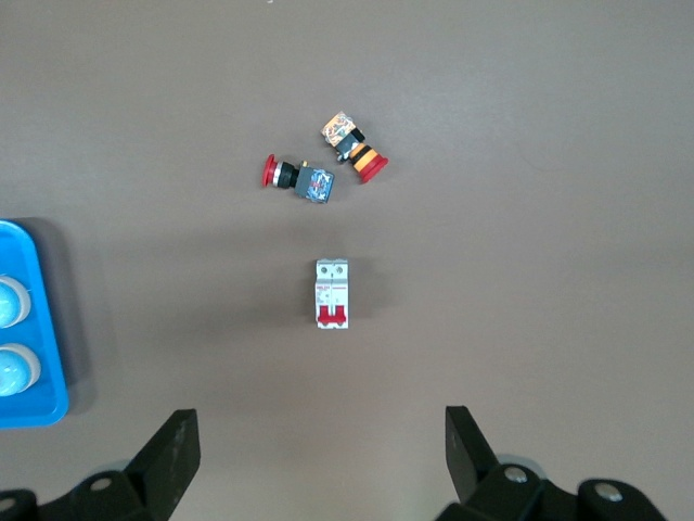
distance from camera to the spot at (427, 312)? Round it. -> 21in
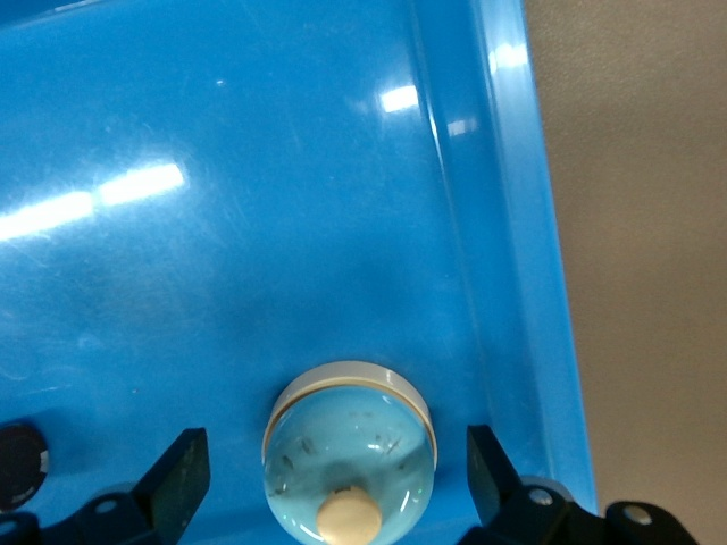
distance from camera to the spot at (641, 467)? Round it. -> 7in
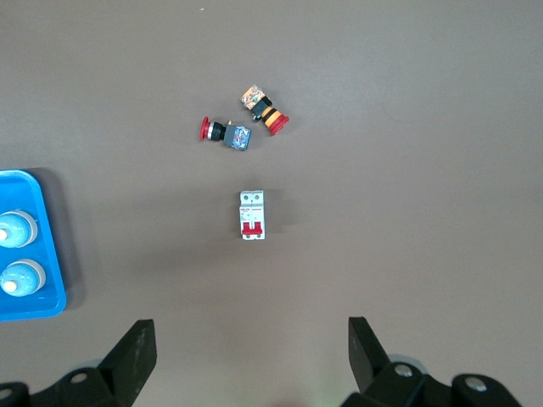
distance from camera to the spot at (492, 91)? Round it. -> 21in
